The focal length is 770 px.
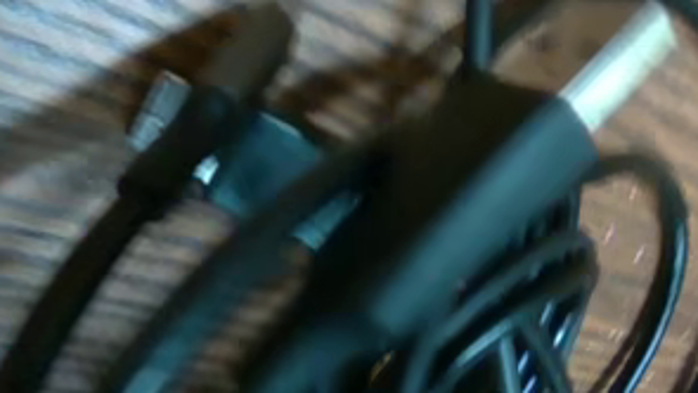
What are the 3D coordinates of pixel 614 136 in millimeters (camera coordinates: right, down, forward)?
(53, -12, 158)

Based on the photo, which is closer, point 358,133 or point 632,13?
point 358,133

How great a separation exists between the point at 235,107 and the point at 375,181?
0.022 metres

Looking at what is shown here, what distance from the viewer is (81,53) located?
0.102m

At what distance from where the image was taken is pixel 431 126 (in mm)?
113

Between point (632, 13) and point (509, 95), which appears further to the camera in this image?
point (632, 13)

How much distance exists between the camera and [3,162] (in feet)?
0.332

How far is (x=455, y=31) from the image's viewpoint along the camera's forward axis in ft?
0.430

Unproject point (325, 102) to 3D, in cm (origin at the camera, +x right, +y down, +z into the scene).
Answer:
(-0.4, -1.5, 12.3)

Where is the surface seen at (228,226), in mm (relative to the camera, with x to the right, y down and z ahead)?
(-19, 5, 120)

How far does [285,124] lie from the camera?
11.3cm

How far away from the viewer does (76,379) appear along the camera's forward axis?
116 millimetres

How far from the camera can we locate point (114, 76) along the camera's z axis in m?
0.105

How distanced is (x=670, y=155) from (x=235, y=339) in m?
0.103

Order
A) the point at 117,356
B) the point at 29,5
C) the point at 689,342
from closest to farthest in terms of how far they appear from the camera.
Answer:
the point at 29,5 < the point at 117,356 < the point at 689,342

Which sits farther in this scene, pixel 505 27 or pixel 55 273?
pixel 505 27

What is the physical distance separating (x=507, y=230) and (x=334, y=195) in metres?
0.025

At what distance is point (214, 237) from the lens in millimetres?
121

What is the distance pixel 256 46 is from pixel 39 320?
5.0cm

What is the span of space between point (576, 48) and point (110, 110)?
8.6 centimetres

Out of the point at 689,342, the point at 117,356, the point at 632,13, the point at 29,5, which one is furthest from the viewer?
the point at 689,342

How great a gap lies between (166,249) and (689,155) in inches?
4.63

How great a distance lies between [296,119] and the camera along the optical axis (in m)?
0.120
